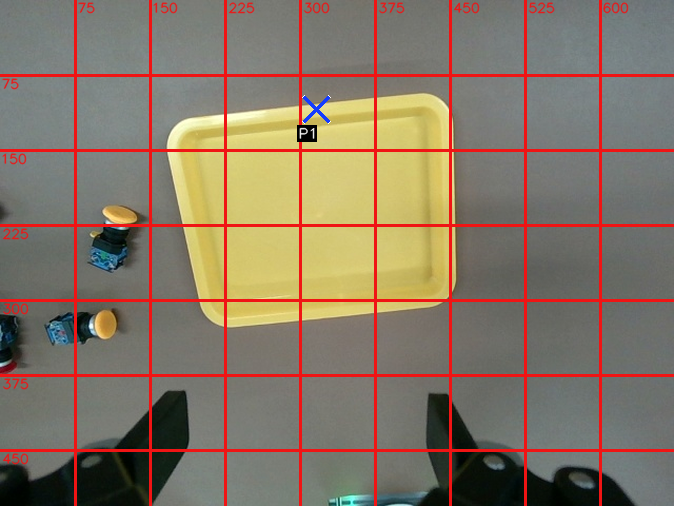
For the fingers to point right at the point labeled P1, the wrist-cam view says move up.
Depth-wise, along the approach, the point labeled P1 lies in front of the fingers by 32.9 cm.
